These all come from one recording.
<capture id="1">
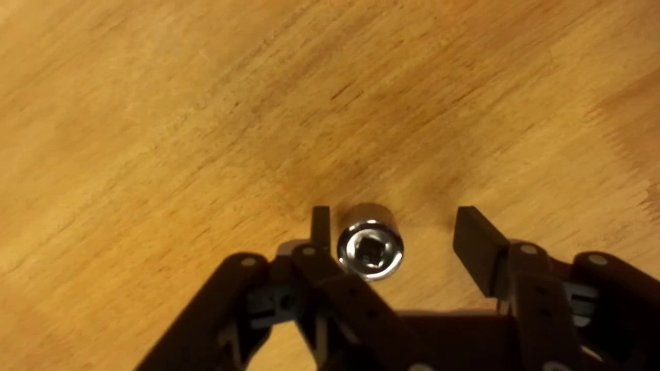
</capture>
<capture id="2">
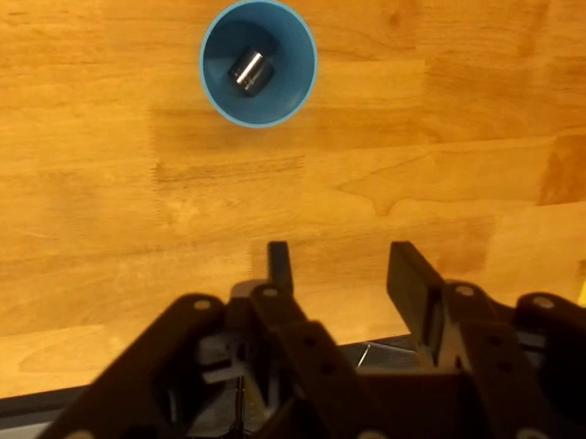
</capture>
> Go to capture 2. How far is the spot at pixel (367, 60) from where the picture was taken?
approx. 15.3 inches
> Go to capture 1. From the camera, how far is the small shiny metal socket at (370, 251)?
approx. 6.0 inches
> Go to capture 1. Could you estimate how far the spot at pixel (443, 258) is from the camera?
approx. 7.1 inches
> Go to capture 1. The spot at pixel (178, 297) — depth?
approx. 7.6 inches
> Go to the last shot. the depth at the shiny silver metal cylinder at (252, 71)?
approx. 14.0 inches
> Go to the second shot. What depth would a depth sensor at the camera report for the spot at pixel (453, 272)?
approx. 20.1 inches
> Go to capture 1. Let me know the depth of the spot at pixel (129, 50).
approx. 6.7 inches
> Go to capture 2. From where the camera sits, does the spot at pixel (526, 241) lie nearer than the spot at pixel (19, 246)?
nope
